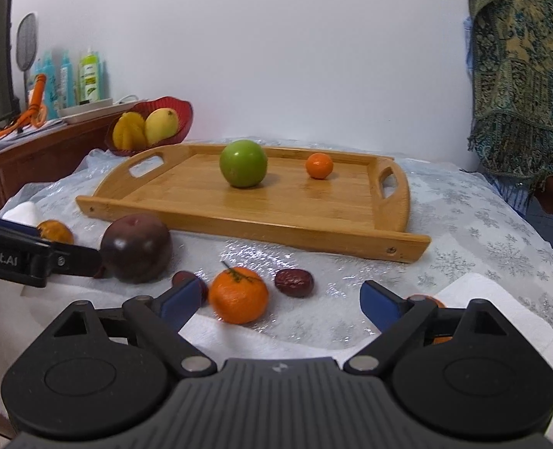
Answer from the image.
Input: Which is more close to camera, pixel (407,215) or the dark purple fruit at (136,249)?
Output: dark purple fruit at (136,249)
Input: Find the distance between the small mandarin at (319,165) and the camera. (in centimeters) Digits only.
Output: 35.9
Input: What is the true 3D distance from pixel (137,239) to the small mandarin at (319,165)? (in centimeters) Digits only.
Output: 24.2
